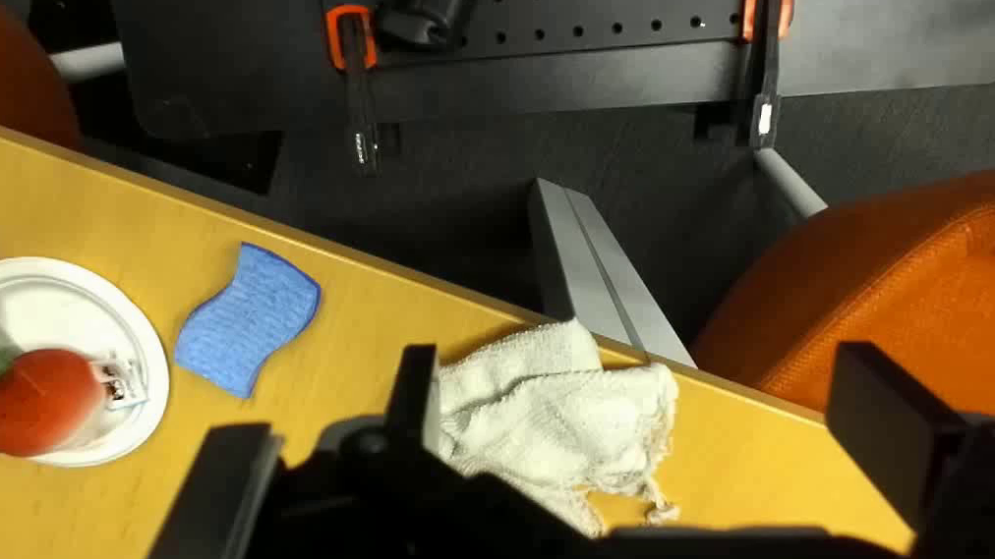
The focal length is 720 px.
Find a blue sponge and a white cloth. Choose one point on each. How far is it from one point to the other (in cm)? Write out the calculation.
Blue sponge: at (251, 319), depth ≈ 53.6 cm
White cloth: at (559, 414), depth ≈ 54.0 cm
Gap across the image ≈ 24.0 cm
Depth gap = 54.0 - 53.6 = 0.4 cm
Straight-line distance = sqrt(gap across the image^2 + depth gap^2) = sqrt(24.0^2 + 0.4^2) = 24.0 cm
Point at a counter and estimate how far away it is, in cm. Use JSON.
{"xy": [352, 335], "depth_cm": 55.4}
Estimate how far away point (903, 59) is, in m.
0.487
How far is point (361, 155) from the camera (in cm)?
46.0
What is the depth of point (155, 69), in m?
0.484
